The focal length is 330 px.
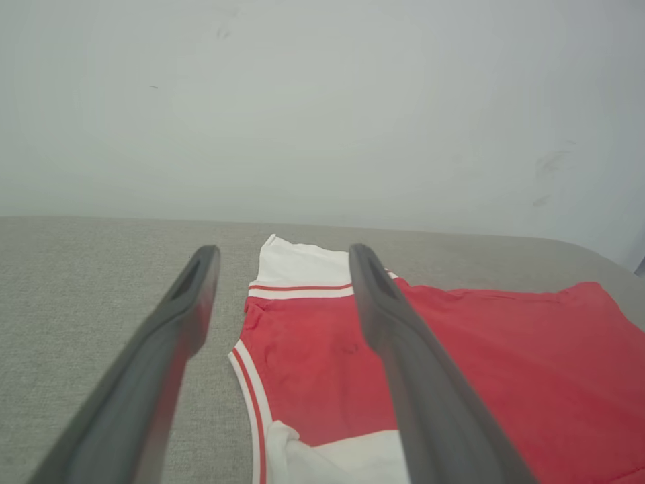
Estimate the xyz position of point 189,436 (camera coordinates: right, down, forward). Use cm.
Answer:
(-8.4, 12.3, 20.2)

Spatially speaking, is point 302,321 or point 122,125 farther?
point 122,125

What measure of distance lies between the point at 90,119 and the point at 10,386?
0.455 meters

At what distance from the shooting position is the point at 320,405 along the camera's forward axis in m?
0.230

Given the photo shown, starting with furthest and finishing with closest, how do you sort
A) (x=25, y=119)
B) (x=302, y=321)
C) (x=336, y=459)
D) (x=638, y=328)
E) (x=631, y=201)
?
(x=631, y=201), (x=25, y=119), (x=638, y=328), (x=302, y=321), (x=336, y=459)

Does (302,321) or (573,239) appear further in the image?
(573,239)

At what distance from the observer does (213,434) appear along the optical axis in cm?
20.6

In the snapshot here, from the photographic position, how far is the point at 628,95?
72.8 centimetres

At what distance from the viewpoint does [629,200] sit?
2.932ft

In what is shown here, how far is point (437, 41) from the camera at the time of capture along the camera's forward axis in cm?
57.6

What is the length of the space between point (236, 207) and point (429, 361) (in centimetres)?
60.3

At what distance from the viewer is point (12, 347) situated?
0.730 feet

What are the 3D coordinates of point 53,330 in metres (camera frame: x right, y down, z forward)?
(-0.215, 0.071, 0.243)

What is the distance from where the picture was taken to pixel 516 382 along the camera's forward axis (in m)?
0.288

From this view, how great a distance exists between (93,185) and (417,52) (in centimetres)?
62.1

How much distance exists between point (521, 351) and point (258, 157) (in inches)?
19.13

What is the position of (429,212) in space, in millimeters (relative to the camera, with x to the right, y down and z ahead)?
(237, -68, 751)

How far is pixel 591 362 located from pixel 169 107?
2.112 ft

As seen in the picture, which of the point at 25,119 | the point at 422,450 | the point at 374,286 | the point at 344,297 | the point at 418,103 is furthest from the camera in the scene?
the point at 418,103

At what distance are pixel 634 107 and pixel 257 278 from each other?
3.072ft

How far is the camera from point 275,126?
57.7cm

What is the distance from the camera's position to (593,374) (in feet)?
1.031

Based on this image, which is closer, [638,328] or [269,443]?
[269,443]
